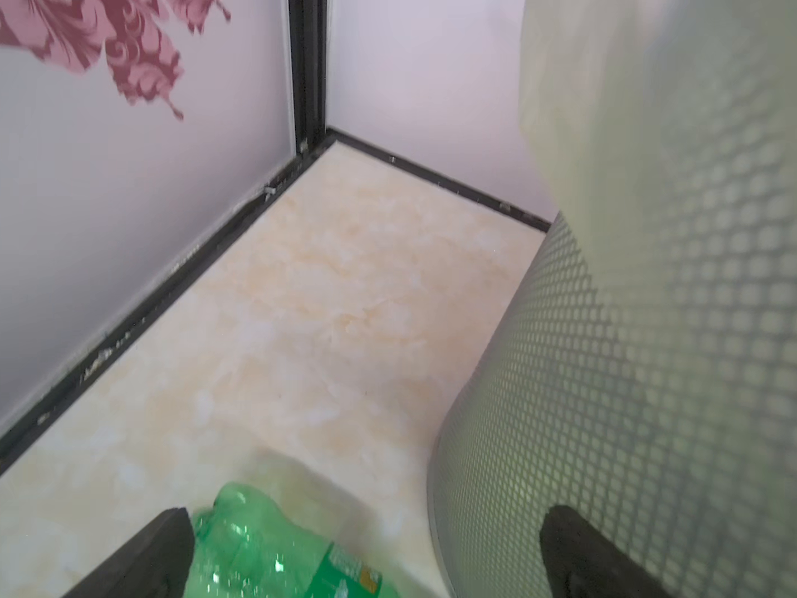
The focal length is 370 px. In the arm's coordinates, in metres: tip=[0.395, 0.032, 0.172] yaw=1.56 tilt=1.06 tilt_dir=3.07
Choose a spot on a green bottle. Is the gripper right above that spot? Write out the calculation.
Green bottle: pixel (285, 584)
Where the gripper would land: (337, 560)
Error right in the picture ≈ -0.024 m
Error up in the picture ≈ -0.009 m
Picture right, in the arm's axes = (cos(yaw), sin(yaw)) = (cos(1.56), sin(1.56)) = (0.011, 1.000)
Picture up, in the arm's axes = (-sin(yaw), cos(yaw)) = (-1.000, 0.011)
Move = error right · picture right + error up · picture up = -0.024 · (0.011, 1.000) + (-0.009) · (-1.000, 0.011) = (0.009, -0.024) m
Goal = tip + move = (0.395, 0.032) + (0.009, -0.024) = (0.404, 0.008) m
Length of the move = √(0.009² + (-0.024)²) = 0.026 m
Lined up (within 0.02 m)? 0.026 ≥ 0.02, so no
